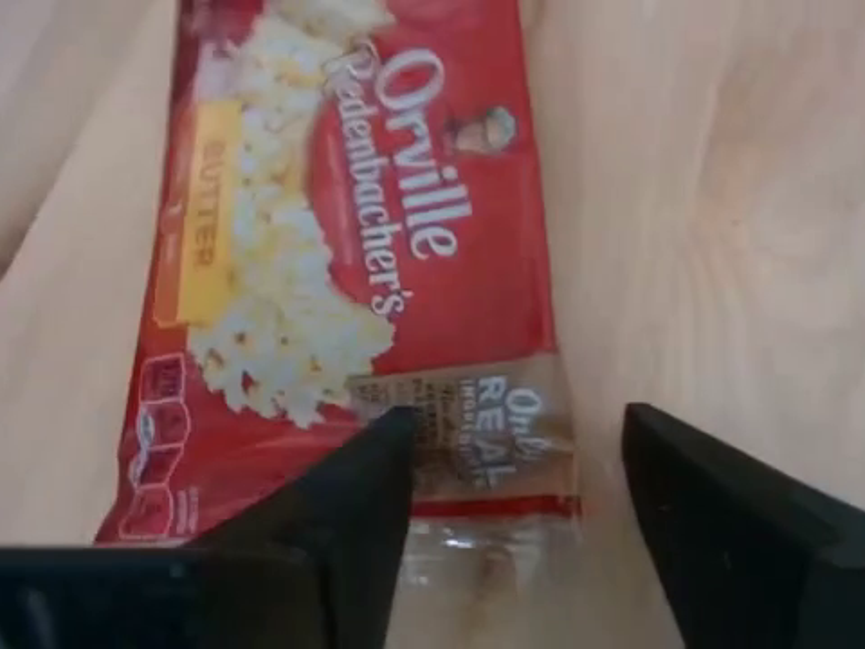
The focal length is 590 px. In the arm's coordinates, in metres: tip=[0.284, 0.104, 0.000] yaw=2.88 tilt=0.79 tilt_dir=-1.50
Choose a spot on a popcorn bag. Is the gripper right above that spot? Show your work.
Popcorn bag: at (346, 296)
Spot straight below the gripper: (517, 427)
Offset right in the image ~ -0.034 m
Offset up in the image ~ 0.029 m
Image right, in the arm's axes = (cos(yaw), sin(yaw)) = (cos(2.88), sin(2.88)) = (-0.966, 0.259)
Image up, in the arm's axes = (-sin(yaw), cos(yaw)) = (-0.259, -0.966)
Move = offset right * image right + offset up * image up = -0.034 * (-0.966, 0.259) + 0.029 * (-0.259, -0.966) = (0.025, -0.037) m
New position = tip + move = (0.284, 0.104) + (0.025, -0.037) = (0.309, 0.067) m
Length of the move = sqrt(0.025**2 + (-0.037)**2) = 0.045 m
Lined up (within 0.02 m)? 0.045 >= 0.02, so no
